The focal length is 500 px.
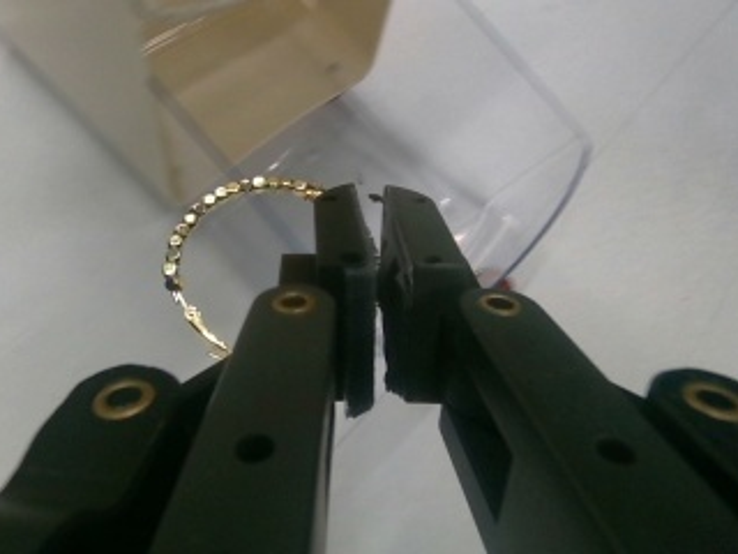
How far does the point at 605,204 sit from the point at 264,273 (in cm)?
18.1

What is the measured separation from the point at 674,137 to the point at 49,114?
0.336m

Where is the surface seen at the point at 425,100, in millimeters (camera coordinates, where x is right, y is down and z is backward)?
(30, -96, -276)

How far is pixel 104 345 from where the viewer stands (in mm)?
185

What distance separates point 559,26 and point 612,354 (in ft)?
0.715

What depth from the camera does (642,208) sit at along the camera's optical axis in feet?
0.899

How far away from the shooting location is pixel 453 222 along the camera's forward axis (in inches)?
9.62

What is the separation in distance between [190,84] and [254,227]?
0.073 m

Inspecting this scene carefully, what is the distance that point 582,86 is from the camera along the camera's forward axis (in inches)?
12.08

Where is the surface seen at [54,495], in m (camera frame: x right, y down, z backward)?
(-0.032, 0.022, -0.048)

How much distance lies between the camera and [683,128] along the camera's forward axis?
0.309 meters

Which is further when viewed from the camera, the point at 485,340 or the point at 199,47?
the point at 199,47

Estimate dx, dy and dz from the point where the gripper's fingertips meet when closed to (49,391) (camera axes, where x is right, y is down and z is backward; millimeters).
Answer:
(-114, 46, -66)

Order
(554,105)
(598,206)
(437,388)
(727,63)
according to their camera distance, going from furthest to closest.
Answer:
1. (727,63)
2. (554,105)
3. (598,206)
4. (437,388)

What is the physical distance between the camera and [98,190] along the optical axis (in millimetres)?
211

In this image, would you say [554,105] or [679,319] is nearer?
[679,319]

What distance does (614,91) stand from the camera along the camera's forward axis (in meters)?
0.311

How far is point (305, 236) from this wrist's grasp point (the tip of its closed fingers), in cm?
12.0

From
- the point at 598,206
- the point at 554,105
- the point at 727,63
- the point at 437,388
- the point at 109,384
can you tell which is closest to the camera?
the point at 109,384

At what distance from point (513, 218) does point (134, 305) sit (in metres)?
0.179

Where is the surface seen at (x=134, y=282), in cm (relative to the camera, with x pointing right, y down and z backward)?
(-9.6, 0.2, -19.8)

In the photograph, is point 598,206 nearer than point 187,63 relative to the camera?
No

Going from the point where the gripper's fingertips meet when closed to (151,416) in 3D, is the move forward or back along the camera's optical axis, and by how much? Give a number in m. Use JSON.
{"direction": "back", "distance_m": 0.048}

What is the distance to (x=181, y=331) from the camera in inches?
7.63

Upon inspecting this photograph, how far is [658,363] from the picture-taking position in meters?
0.235

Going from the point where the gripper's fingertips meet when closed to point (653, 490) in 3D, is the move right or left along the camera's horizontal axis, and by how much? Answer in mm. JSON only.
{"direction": "right", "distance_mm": 31}

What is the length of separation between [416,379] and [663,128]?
0.290 m
